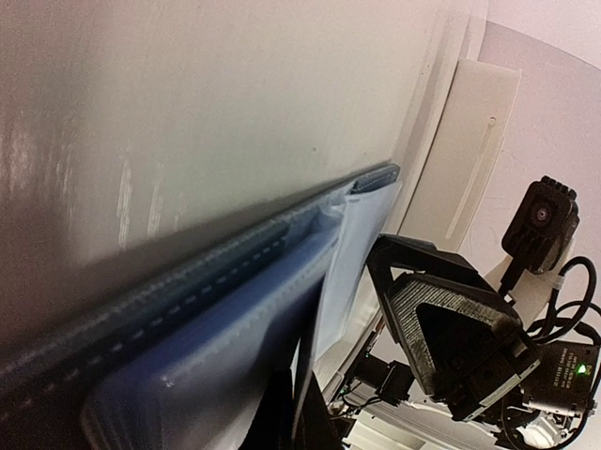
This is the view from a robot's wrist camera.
Prompt: Give me the depth of the spot at [426, 97]. Answer in inches. Round it. Digits only.
Response: 6

Prompt: How far does the spot at [392, 176] lie from the point of view of this shot? Answer in inches. Round it. Digits only.
Response: 5

Prompt: Distance of the spot at [471, 319] from the lens? Answer in inches. Round it. Digits only.
Response: 6

